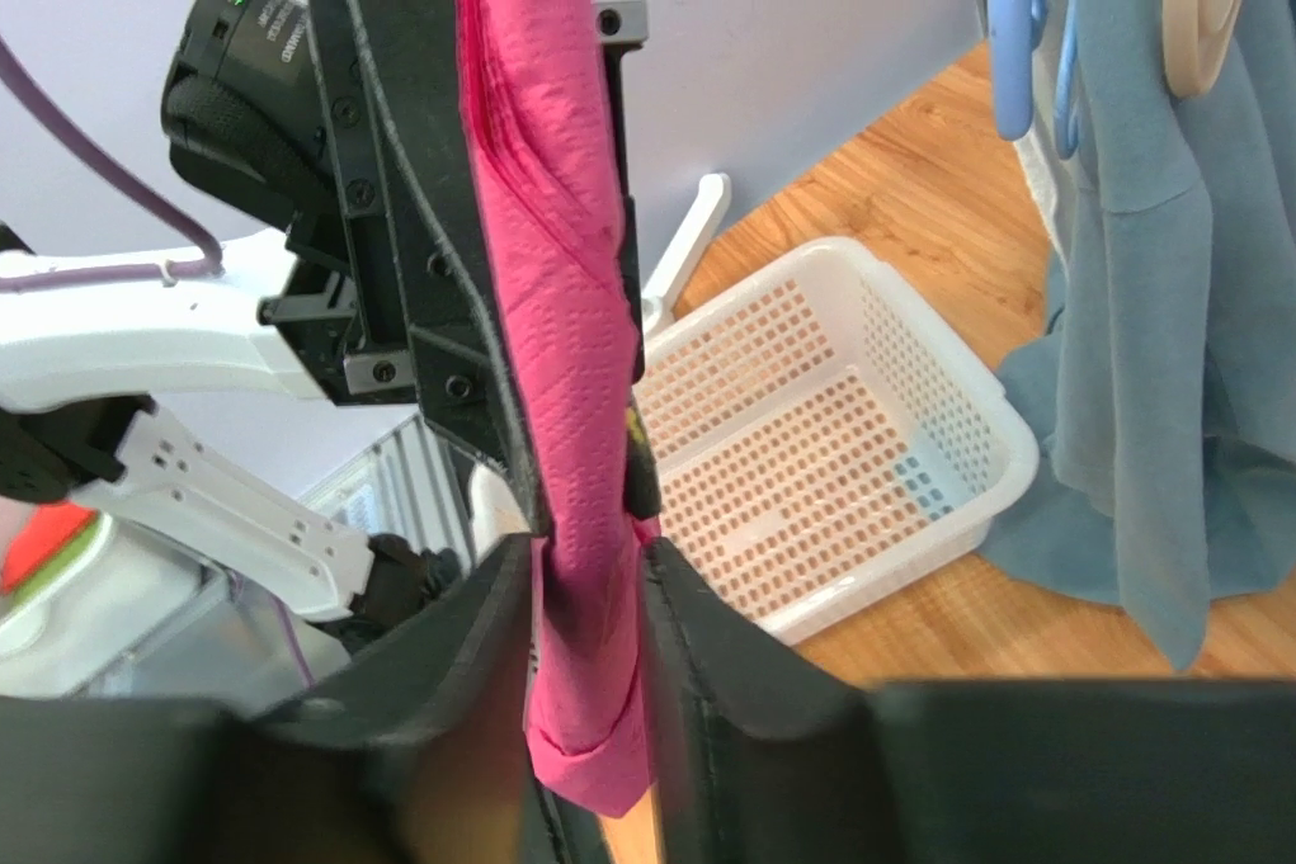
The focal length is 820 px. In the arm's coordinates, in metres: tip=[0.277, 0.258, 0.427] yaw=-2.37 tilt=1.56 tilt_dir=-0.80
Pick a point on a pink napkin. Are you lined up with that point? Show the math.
Pink napkin: at (529, 52)
Spot straight below the gripper: (586, 548)
Offset right in the picture ≈ 0.031 m (measured parallel to the ground, though from here the point appears left of the landing spot)
Offset up in the picture ≈ 0.024 m
Picture right, in the arm's axes = (cos(yaw), sin(yaw)) = (cos(-2.37), sin(-2.37)) = (-0.717, -0.697)
Picture up, in the arm's axes = (-sin(yaw), cos(yaw)) = (0.697, -0.717)
Move = offset right × picture right + offset up × picture up = 0.031 × (-0.717, -0.697) + 0.024 × (0.697, -0.717) = (-0.005, -0.039) m
New position = tip + move = (0.277, 0.258) + (-0.005, -0.039) = (0.272, 0.219) m
Distance to move = √((-0.005)² + (-0.039)²) = 0.039 m
Lined up (within 0.02 m)? 0.039 ≥ 0.02, so no
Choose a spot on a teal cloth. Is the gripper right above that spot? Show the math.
Teal cloth: at (1150, 490)
Spot straight below the gripper: (586, 548)
Offset right in the picture ≈ 0.124 m
Offset up in the picture ≈ 0.092 m
Picture right, in the arm's axes = (cos(yaw), sin(yaw)) = (cos(-2.37), sin(-2.37)) = (-0.717, -0.697)
Picture up, in the arm's axes = (-sin(yaw), cos(yaw)) = (0.697, -0.717)
Move = offset right × picture right + offset up × picture up = 0.124 × (-0.717, -0.697) + 0.092 × (0.697, -0.717) = (-0.025, -0.152) m
New position = tip + move = (0.277, 0.258) + (-0.025, -0.152) = (0.252, 0.106) m
Distance to move = √((-0.025)² + (-0.152)²) = 0.154 m
Lined up (within 0.02 m)? 0.154 ≥ 0.02, so no
